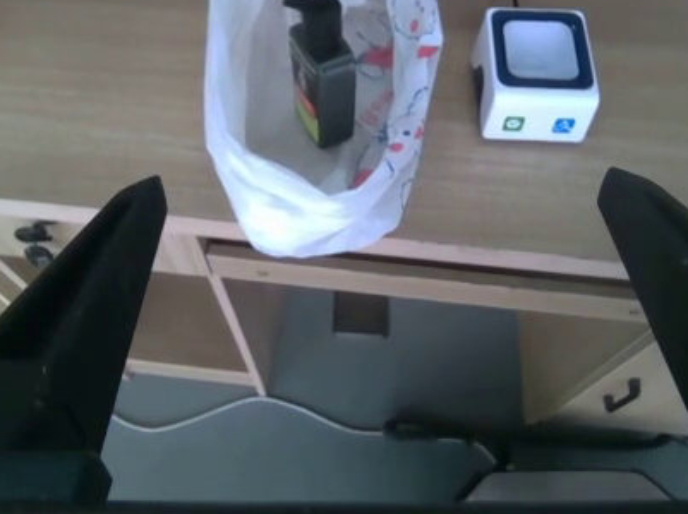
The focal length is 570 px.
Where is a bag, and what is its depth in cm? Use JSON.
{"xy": [318, 199], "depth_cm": 39.9}
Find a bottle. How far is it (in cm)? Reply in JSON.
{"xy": [321, 53], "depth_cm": 45.0}
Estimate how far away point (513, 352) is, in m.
1.165
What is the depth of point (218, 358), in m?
1.036
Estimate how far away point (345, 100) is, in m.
0.482
